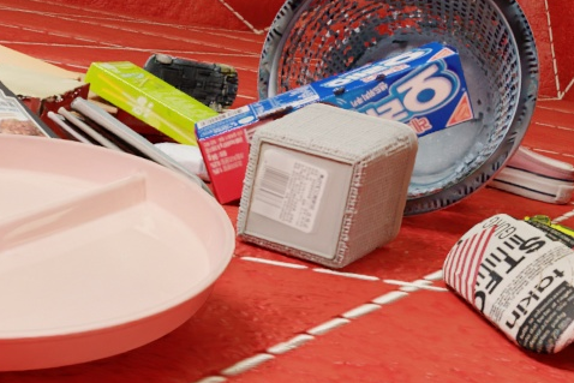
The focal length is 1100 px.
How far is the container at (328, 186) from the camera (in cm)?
74.5
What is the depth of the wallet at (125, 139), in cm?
69.1
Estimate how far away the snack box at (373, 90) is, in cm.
84.1
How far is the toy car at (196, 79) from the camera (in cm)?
113.3
